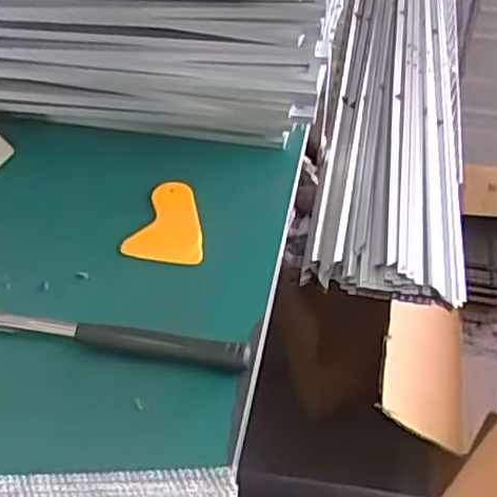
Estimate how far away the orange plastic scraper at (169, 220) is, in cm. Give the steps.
Opposite edges: (168, 181), (168, 264)
Actual size ≈ 7.6 cm
Size in the image = 264 - 181 = 83 px
Focal length ≈ 720 px
Depth = focal length · actual size / size in the image = 720 · 7.6 / 83 = 65.9 cm
